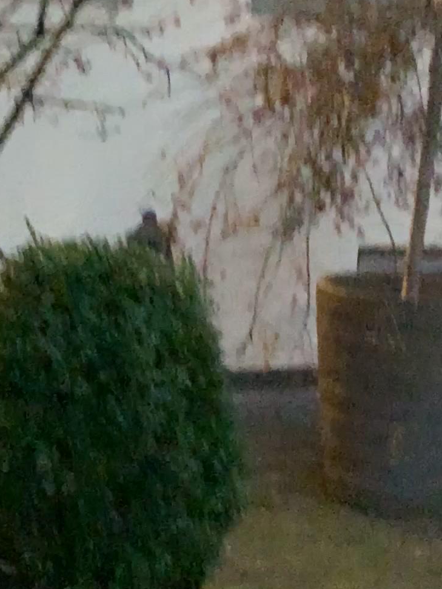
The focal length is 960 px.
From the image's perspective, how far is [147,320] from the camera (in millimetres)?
1852

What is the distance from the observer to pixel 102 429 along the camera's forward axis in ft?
5.94

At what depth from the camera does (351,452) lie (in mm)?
3163

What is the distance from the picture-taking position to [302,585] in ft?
8.45

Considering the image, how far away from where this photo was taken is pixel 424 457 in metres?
3.13

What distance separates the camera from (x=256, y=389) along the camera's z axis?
4.21 meters
